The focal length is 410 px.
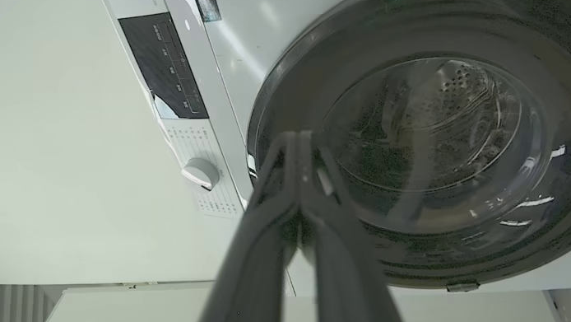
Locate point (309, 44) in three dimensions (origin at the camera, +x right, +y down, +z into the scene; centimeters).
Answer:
(2.5, -12.4, 41.9)

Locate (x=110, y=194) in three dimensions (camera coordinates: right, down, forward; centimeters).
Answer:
(-63.8, 12.0, 151.4)

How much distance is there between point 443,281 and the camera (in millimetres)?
645

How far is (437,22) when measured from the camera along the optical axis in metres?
0.401

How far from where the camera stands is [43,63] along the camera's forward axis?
1206mm

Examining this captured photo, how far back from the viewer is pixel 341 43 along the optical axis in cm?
42.1

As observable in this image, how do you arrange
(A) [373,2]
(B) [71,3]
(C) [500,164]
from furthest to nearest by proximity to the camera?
1. (B) [71,3]
2. (C) [500,164]
3. (A) [373,2]

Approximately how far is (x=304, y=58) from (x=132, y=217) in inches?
52.42

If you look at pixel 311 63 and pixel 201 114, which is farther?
pixel 201 114

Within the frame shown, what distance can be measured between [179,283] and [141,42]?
1.473 m

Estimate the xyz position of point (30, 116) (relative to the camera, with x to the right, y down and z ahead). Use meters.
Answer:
(-0.837, -0.147, 1.332)

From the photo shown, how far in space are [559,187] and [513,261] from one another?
141 millimetres

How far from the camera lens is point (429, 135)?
580 mm

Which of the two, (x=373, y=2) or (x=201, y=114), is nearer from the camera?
(x=373, y=2)

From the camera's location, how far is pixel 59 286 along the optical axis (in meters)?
2.035

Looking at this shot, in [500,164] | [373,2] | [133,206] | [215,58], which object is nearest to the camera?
[373,2]

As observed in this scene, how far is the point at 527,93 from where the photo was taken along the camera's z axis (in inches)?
18.66

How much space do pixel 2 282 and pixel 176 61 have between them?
199.2 cm

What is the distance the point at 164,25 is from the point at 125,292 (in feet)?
5.387

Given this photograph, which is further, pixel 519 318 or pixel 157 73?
pixel 519 318

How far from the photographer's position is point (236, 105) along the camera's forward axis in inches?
21.14

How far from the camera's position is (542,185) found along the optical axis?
543mm

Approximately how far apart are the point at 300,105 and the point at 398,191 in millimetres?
255
